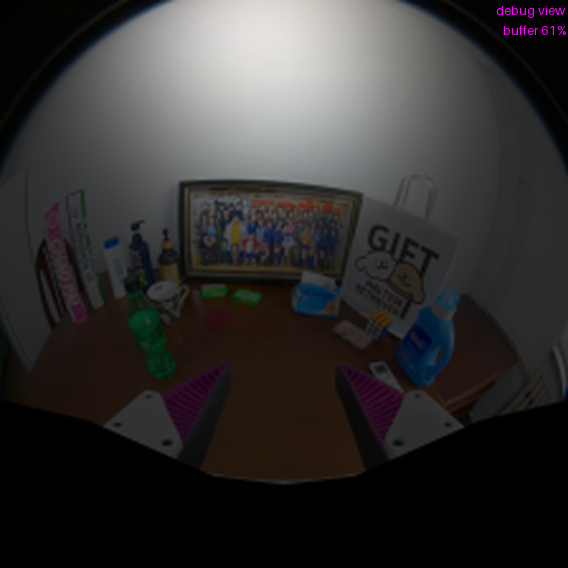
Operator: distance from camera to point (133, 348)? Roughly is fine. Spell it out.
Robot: eighteen inches
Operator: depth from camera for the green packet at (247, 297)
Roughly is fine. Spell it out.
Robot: twenty-seven inches
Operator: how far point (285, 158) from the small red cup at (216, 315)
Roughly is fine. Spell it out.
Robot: twenty-two inches
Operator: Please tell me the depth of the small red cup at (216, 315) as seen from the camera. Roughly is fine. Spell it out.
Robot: twenty-four inches
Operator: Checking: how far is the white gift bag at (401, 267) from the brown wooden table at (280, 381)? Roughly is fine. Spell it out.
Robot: seventeen inches
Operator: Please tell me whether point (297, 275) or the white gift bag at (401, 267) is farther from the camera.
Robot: point (297, 275)
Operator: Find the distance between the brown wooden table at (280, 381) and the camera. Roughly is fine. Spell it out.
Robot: eighteen inches
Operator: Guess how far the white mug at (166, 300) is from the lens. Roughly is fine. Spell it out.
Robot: twenty inches
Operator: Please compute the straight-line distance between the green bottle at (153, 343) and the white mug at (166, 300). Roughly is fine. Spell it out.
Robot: seven inches
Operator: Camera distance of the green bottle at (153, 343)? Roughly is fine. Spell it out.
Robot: fourteen inches
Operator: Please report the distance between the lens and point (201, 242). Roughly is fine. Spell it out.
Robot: twenty-eight inches
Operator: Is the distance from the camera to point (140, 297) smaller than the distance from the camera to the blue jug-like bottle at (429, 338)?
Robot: yes
